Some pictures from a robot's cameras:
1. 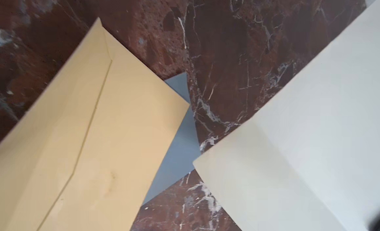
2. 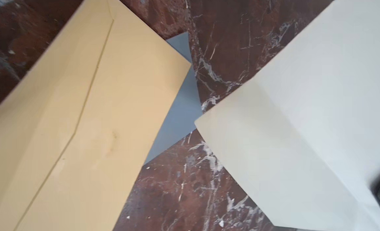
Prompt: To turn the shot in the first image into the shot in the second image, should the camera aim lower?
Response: yes

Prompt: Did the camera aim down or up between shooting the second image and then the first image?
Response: up

